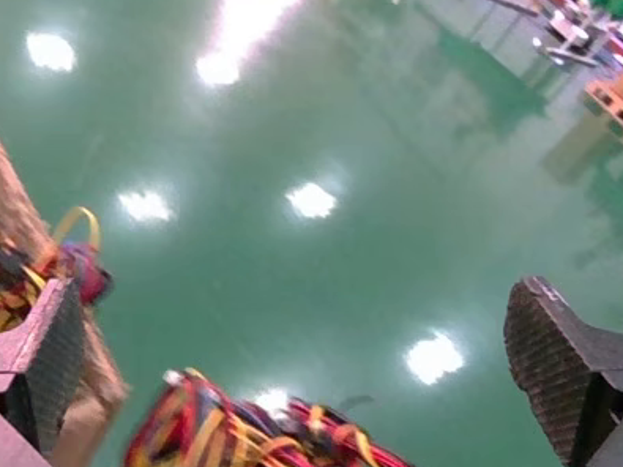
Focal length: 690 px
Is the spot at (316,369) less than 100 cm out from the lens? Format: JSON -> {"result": false}
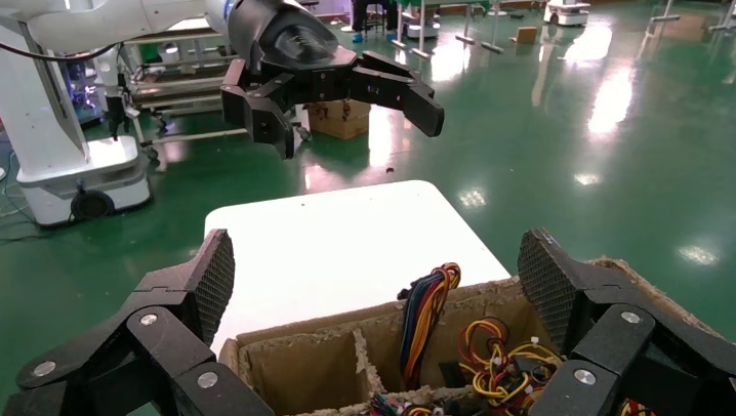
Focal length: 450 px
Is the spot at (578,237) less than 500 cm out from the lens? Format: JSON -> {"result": true}
